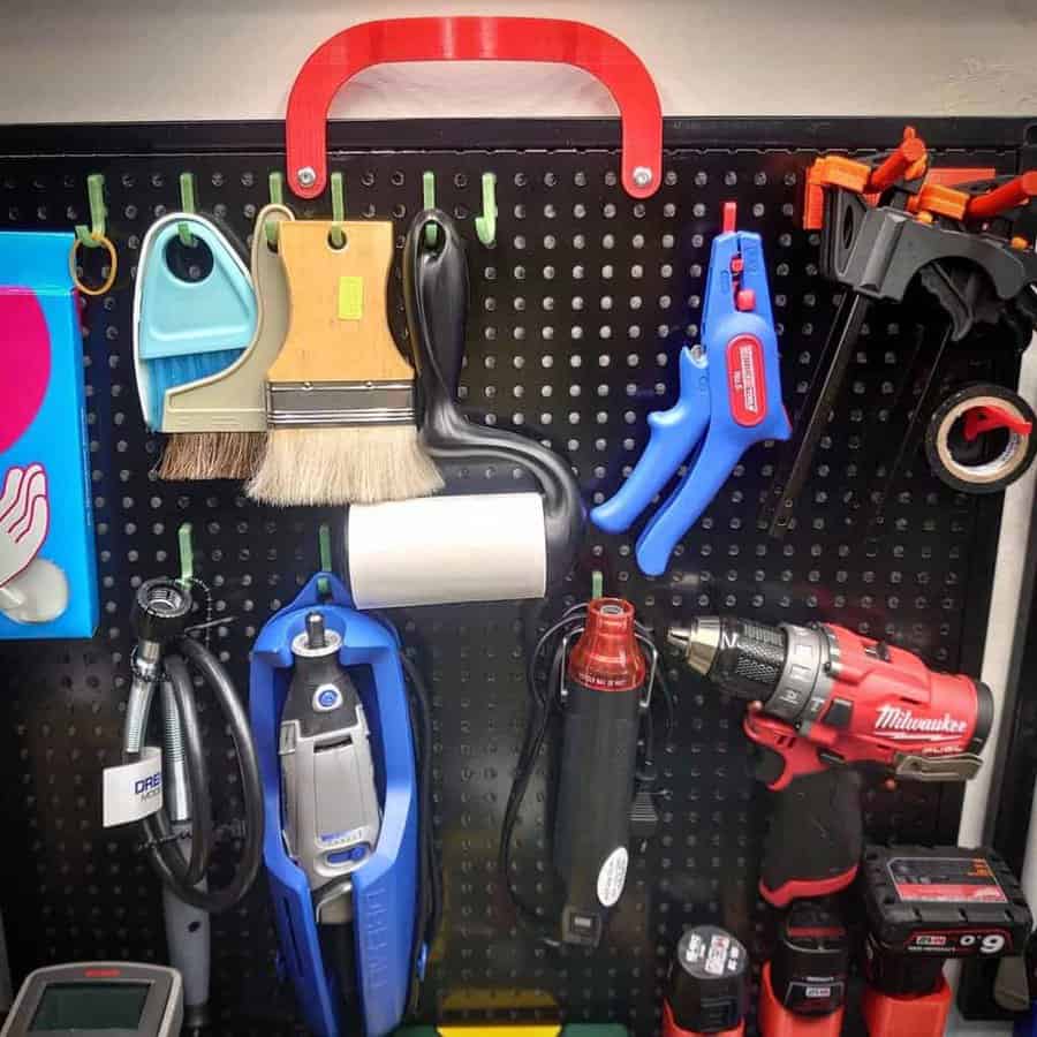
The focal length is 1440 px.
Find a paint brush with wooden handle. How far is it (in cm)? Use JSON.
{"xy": [341, 379], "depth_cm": 77.7}
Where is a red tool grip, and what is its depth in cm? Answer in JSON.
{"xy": [472, 48], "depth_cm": 77.2}
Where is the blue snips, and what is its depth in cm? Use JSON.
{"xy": [709, 402], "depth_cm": 78.4}
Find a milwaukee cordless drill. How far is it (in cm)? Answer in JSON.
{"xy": [833, 732], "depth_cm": 81.9}
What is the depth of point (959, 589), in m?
0.857
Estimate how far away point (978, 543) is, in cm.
84.8
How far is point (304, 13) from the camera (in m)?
0.804
